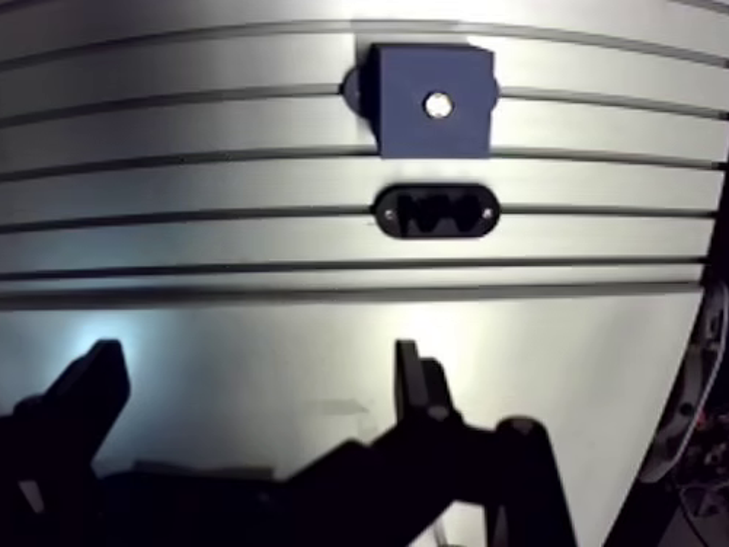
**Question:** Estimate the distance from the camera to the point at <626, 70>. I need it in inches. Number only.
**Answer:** 16.5

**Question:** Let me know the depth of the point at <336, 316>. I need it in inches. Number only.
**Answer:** 19.6

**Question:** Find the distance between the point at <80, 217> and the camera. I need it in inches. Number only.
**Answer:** 17.9

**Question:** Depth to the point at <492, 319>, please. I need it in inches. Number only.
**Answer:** 20.2

